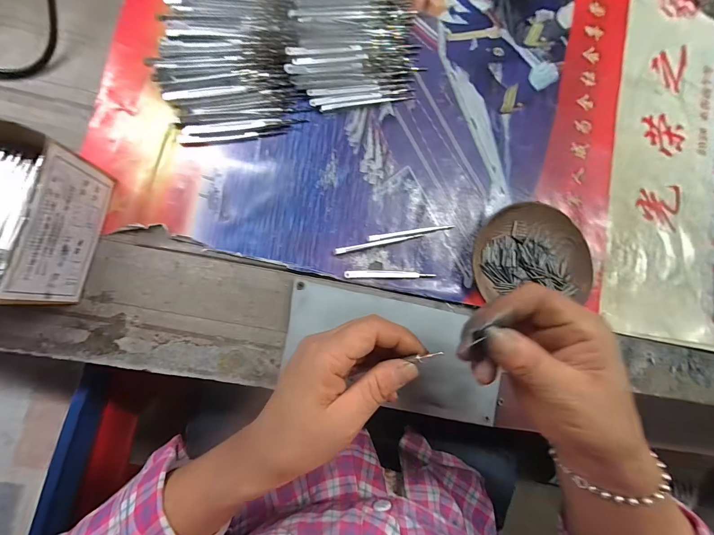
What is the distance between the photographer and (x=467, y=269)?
0.31m

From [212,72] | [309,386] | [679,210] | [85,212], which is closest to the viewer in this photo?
[309,386]

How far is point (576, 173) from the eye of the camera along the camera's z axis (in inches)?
13.01

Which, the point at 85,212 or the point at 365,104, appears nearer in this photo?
the point at 85,212

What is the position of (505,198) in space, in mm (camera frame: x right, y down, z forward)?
(149, -69, 318)

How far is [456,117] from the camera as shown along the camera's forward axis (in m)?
0.32

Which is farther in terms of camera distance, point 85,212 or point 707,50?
point 707,50

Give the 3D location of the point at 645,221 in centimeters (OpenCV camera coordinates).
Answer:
(30.2, -4.8, 33.2)

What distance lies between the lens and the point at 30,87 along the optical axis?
280mm

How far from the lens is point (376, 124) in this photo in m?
0.31

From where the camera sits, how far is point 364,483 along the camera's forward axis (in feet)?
1.01

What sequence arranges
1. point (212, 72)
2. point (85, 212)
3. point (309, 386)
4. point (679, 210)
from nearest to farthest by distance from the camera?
point (309, 386) < point (85, 212) < point (212, 72) < point (679, 210)

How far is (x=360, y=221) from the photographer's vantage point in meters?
0.30

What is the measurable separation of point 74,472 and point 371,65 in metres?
0.56

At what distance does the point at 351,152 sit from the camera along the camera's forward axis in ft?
1.01

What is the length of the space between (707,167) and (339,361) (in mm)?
456

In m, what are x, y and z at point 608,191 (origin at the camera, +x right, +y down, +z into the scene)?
(0.263, -0.080, 0.332)

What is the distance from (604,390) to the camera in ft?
0.59

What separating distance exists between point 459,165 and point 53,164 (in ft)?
1.07

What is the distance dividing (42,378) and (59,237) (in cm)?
28.9

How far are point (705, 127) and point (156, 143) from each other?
0.57 metres

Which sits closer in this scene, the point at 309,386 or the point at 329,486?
the point at 309,386

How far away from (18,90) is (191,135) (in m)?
0.15
